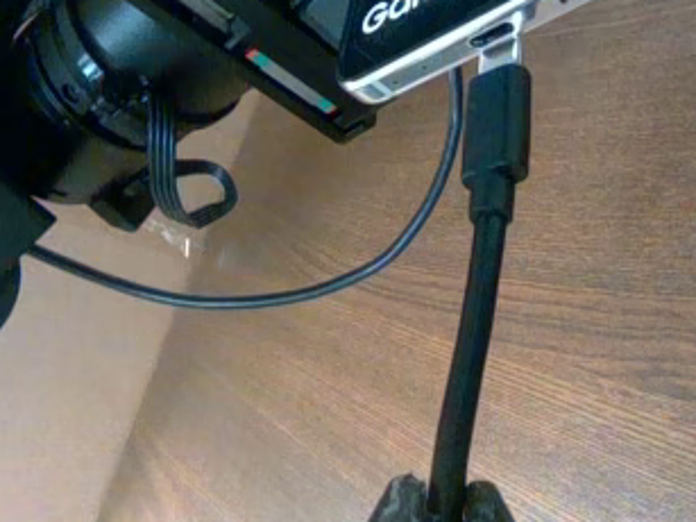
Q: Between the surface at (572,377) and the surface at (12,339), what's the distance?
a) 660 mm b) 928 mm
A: a
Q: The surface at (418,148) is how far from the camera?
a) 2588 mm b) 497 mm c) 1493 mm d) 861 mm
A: b
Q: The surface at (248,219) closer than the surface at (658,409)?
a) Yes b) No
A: b
